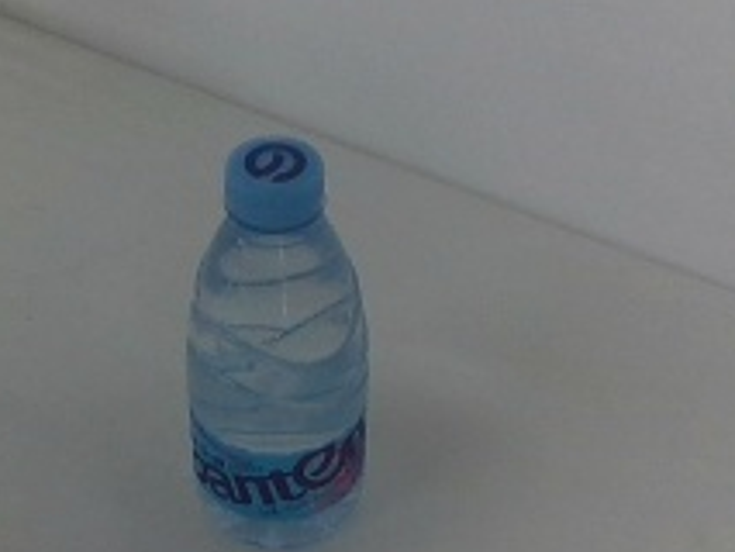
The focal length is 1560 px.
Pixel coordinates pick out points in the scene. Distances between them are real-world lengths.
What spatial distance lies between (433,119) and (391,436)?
0.177 metres

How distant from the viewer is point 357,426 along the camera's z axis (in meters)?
0.549

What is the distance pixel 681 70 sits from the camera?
659 millimetres

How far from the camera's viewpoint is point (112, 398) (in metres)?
0.639

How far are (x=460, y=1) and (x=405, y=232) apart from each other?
0.350ft

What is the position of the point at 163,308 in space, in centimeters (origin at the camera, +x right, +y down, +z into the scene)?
(-8.9, 1.4, 67.9)

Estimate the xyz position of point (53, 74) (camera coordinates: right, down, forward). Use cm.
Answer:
(-16.1, -10.4, 79.8)

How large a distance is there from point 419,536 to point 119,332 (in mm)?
163

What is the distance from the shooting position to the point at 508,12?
68.4cm

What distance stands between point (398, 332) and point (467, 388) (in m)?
0.042

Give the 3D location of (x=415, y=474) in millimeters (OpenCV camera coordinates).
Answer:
(19, 79, 621)

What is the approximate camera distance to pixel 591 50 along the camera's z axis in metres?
0.674

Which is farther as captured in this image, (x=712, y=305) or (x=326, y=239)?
(x=712, y=305)

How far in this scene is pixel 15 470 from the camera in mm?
609

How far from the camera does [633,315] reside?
0.693m

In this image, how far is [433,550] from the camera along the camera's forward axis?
1.954ft

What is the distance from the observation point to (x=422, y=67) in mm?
728

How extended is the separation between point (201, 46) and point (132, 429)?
0.791 feet

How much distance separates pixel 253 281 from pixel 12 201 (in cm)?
26.1

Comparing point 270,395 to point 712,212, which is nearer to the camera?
point 270,395
